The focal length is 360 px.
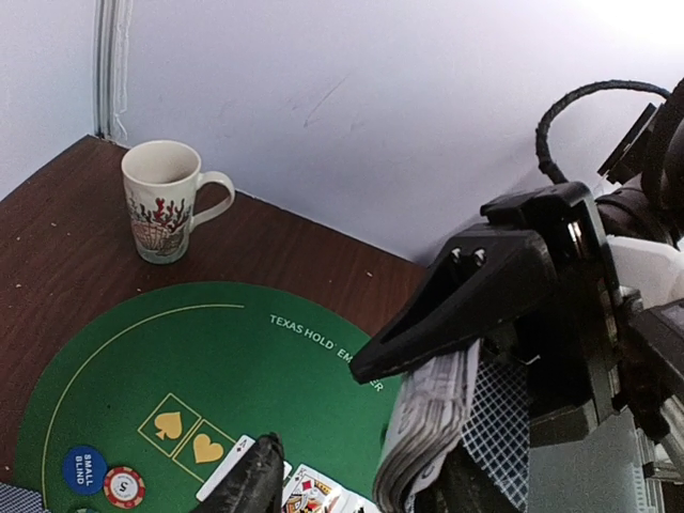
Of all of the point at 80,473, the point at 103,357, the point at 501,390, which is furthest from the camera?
the point at 103,357

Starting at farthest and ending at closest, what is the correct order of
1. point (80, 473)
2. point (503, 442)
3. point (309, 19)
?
point (309, 19) > point (80, 473) > point (503, 442)

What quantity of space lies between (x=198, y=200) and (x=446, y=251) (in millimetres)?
482

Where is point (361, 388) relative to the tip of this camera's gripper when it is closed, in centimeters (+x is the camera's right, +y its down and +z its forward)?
(1.0, 9.3, 32.3)

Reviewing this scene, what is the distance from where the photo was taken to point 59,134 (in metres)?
0.460

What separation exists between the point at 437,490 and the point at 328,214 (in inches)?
23.19

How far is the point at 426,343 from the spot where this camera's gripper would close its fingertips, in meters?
0.041

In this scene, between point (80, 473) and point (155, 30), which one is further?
point (155, 30)

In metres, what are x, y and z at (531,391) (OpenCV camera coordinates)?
(0.075, 0.052, 0.131)

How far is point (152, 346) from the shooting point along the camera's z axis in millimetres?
353

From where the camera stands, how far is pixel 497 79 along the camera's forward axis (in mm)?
433

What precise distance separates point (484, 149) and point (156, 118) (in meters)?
0.581

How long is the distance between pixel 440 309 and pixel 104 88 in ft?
2.371

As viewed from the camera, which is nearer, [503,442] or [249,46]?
[503,442]

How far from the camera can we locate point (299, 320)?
45.2 centimetres

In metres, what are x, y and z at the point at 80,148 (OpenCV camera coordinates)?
(-0.497, -0.219, 0.505)

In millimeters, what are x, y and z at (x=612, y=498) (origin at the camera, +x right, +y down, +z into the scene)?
(435, 385, 404)

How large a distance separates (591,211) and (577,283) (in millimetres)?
25

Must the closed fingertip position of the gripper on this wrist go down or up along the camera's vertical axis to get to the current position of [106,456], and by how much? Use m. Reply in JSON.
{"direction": "down", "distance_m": 0.130}

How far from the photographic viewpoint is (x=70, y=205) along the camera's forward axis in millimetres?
423

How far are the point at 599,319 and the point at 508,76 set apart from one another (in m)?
0.449

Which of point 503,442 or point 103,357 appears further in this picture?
point 103,357

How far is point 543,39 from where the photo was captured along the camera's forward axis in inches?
14.80

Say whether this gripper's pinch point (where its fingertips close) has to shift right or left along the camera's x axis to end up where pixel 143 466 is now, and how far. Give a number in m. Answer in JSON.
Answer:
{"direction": "left", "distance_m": 0.201}

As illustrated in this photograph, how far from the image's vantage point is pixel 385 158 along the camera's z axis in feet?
1.811

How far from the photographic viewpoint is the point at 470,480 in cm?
6.5

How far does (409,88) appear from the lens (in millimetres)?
470
